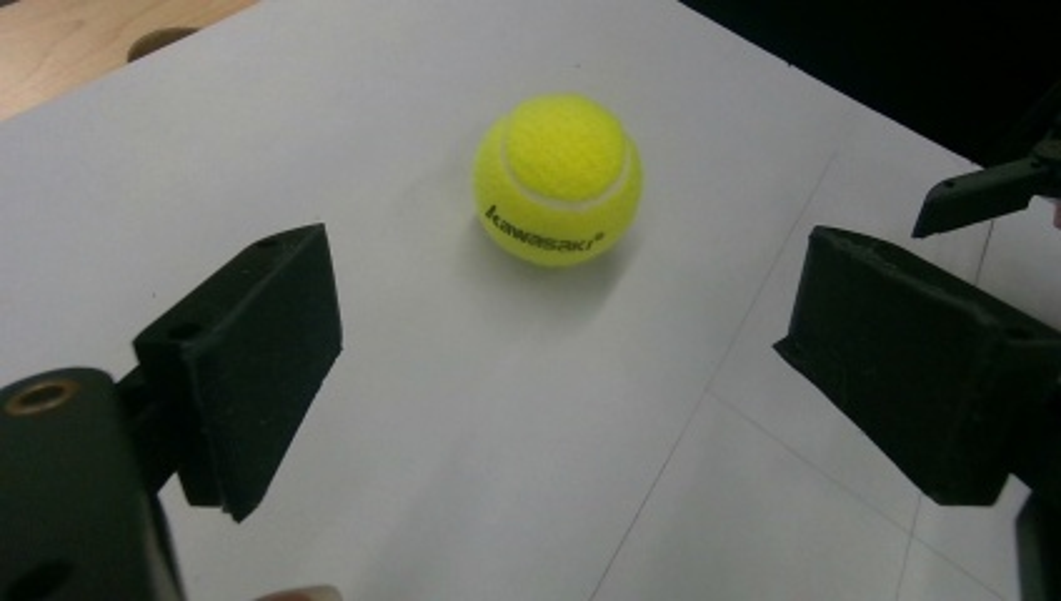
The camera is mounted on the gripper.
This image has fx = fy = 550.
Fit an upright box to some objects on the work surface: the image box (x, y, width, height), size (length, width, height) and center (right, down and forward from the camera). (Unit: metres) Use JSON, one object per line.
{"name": "yellow tennis ball", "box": [473, 95, 170, 173], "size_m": [0.061, 0.047, 0.065], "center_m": [0.007, -0.037, 0.214]}

